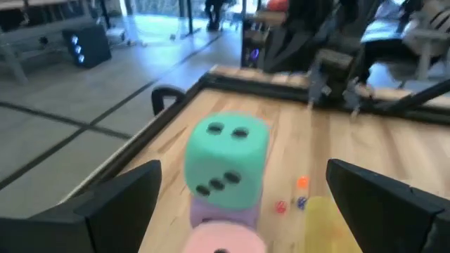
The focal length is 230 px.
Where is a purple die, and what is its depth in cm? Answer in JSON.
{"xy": [207, 213], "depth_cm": 26.0}
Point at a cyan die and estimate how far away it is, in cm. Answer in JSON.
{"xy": [228, 140], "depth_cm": 23.0}
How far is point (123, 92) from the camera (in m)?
2.610
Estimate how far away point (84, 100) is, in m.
2.458
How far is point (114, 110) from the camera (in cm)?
228.1
